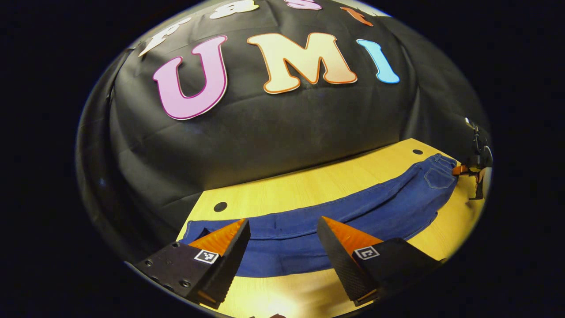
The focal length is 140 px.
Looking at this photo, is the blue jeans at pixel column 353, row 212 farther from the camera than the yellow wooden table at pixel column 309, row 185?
No
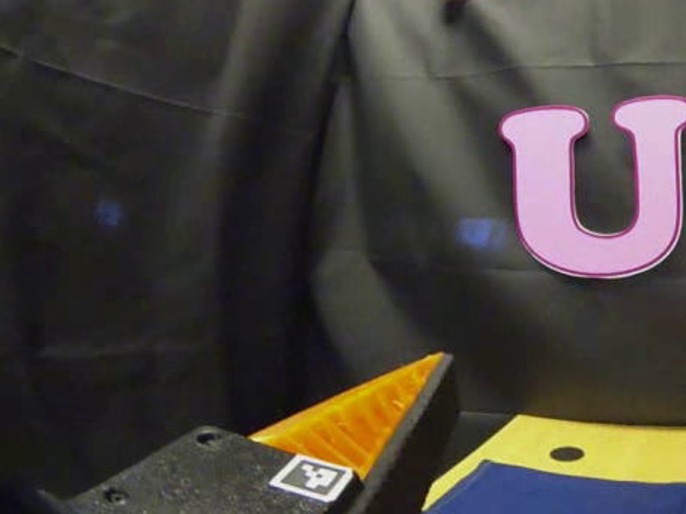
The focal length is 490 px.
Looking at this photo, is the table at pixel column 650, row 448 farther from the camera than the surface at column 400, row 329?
No
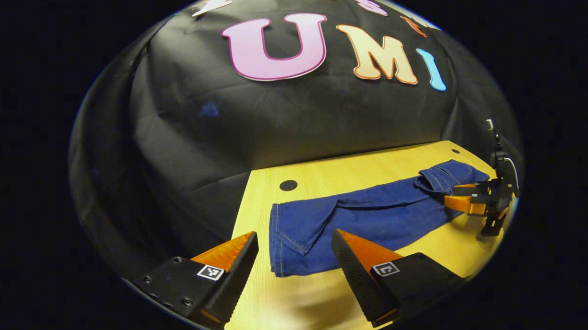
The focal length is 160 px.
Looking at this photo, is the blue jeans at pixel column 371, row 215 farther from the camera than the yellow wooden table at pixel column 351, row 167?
No
